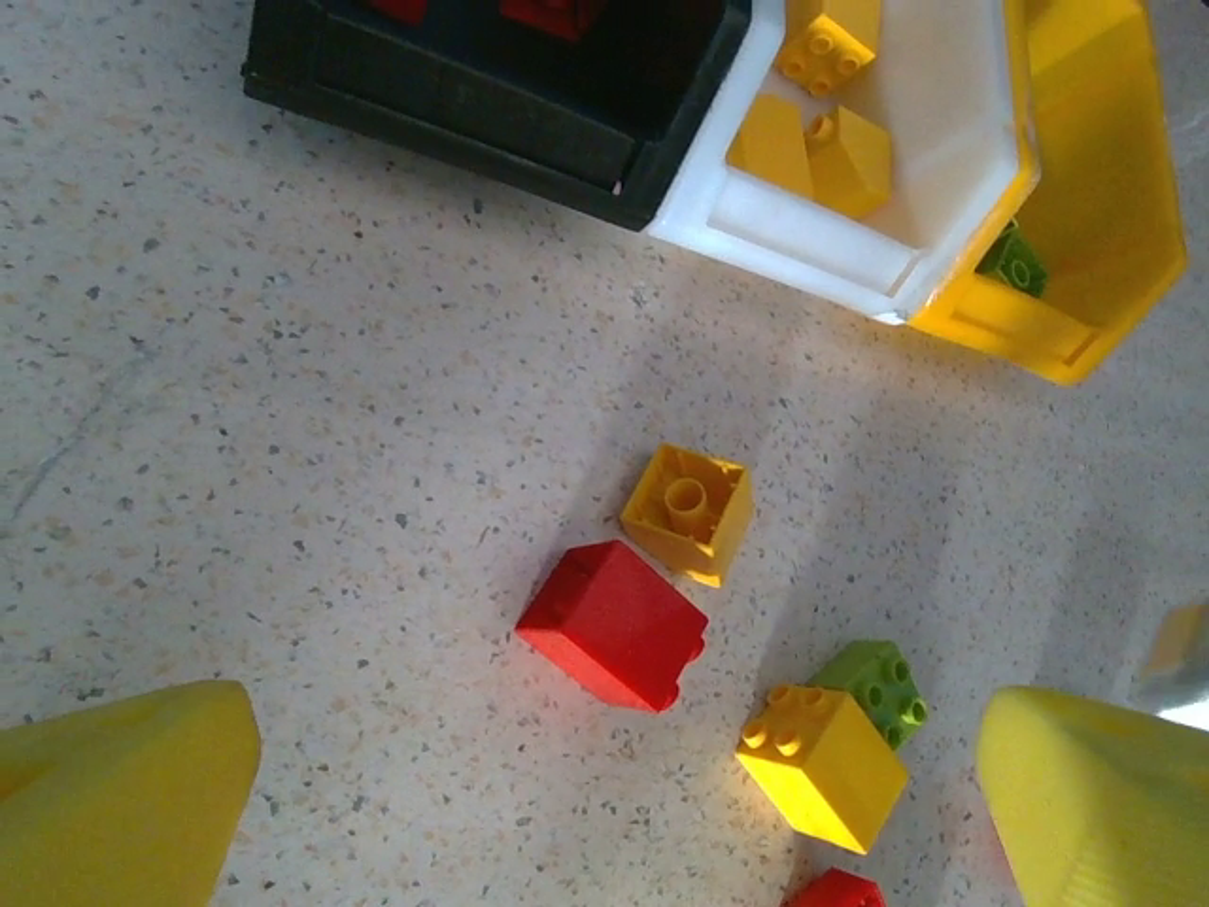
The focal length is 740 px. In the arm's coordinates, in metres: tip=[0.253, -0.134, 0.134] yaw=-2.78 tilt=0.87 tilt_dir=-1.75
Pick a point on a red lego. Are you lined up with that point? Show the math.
Red lego: pixel (607, 618)
Where the gripper would land if it went straight down: (377, 675)
Offset right in the image ≈ 0.053 m
Offset up in the image ≈ 0.015 m
Image right, in the arm's axes = (cos(yaw), sin(yaw)) = (cos(-2.78), sin(-2.78)) = (-0.935, -0.354)
Image up, in the arm's axes = (-sin(yaw), cos(yaw)) = (0.354, -0.935)
Move = offset right * image right + offset up * image up = 0.053 * (-0.935, -0.354) + 0.015 * (0.354, -0.935) = (-0.044, -0.033) m
New position = tip + move = (0.253, -0.134) + (-0.044, -0.033) = (0.209, -0.167) m
Length of the move = sqrt((-0.044)^2 + (-0.033)^2) = 0.055 m
Lined up (within 0.02 m)? 0.055 >= 0.02, so no
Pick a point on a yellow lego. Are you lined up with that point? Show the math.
Yellow lego: pixel (813, 751)
Where the gripper would land if it went straight down: (377, 675)
Offset right in the image ≈ 0.127 m
Offset up in the image ≈ -0.024 m
Image right, in the arm's axes = (cos(yaw), sin(yaw)) = (cos(-2.78), sin(-2.78)) = (-0.935, -0.354)
Image up, in the arm's axes = (-sin(yaw), cos(yaw)) = (0.354, -0.935)
Move = offset right * image right + offset up * image up = 0.127 * (-0.935, -0.354) + (-0.024) * (0.354, -0.935) = (-0.127, -0.023) m
New position = tip + move = (0.253, -0.134) + (-0.127, -0.023) = (0.126, -0.157) m
Length of the move = sqrt((-0.127)^2 + (-0.023)^2) = 0.129 m
Lined up (within 0.02 m)? 0.129 >= 0.02, so no
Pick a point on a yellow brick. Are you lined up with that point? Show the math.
Yellow brick: pixel (828, 46)
Where the gripper would land if it went straight down: (377, 675)
Offset right in the image ≈ 0.157 m
Offset up in the image ≈ 0.248 m
Image right, in the arm's axes = (cos(yaw), sin(yaw)) = (cos(-2.78), sin(-2.78)) = (-0.935, -0.354)
Image up, in the arm's axes = (-sin(yaw), cos(yaw)) = (0.354, -0.935)
Move = offset right * image right + offset up * image up = 0.157 * (-0.935, -0.354) + 0.248 * (0.354, -0.935) = (-0.059, -0.287) m
New position = tip + move = (0.253, -0.134) + (-0.059, -0.287) = (0.194, -0.421) m
Length of the move = sqrt((-0.059)^2 + (-0.287)^2) = 0.293 m
Lined up (within 0.02 m)? 0.293 >= 0.02, so no
